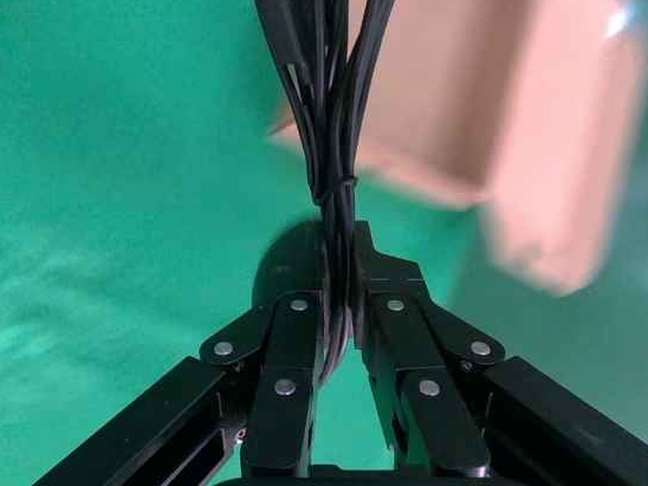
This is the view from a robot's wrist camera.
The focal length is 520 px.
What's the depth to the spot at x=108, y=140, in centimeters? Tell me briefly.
The camera sees the spot at x=108, y=140 at a depth of 35.0 cm.

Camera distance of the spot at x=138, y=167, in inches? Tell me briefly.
The spot at x=138, y=167 sits 14.2 in from the camera.

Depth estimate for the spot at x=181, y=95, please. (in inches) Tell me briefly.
The distance between the lens and the spot at x=181, y=95 is 14.5 in.

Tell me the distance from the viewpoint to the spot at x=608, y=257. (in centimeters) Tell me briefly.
The distance from the camera to the spot at x=608, y=257 is 57.1 cm.

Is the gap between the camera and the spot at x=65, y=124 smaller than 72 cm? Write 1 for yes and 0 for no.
1

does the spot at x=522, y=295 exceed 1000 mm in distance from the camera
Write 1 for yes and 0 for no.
0

